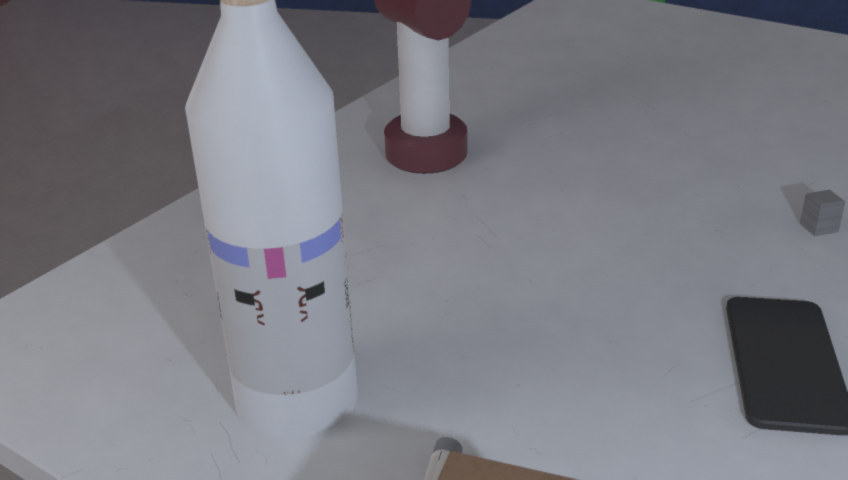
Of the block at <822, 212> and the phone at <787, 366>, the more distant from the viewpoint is the block.
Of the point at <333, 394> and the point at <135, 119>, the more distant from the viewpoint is the point at <135, 119>.
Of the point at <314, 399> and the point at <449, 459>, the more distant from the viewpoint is the point at <314, 399>.
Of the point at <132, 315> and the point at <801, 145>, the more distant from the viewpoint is the point at <801, 145>.
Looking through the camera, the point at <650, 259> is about 85.6 centimetres away.
